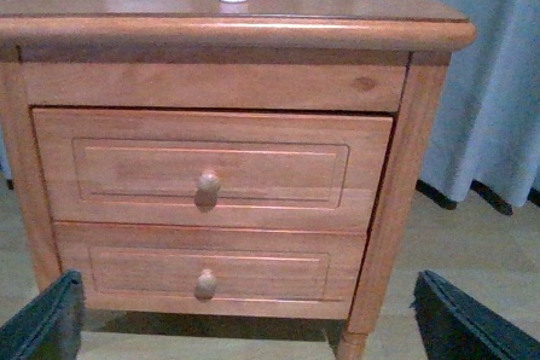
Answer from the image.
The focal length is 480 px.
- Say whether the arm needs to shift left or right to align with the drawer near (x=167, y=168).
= left
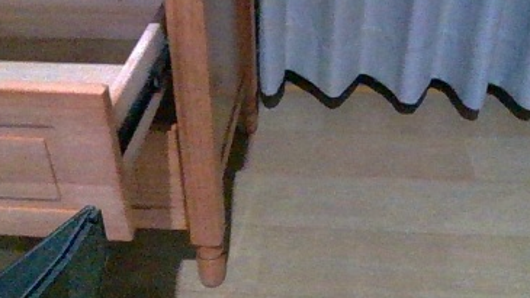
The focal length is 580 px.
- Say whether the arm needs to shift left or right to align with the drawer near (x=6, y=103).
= left
